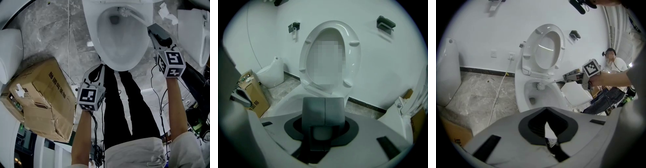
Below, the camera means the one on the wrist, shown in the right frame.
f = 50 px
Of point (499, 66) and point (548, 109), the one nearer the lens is point (548, 109).
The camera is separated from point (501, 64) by 54.5 centimeters.
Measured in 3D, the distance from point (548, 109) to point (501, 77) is 87.4 centimeters.
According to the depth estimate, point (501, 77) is 63.8 centimeters from the camera.
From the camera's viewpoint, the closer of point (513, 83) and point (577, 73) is point (577, 73).
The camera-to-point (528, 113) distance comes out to 7.5 centimeters.
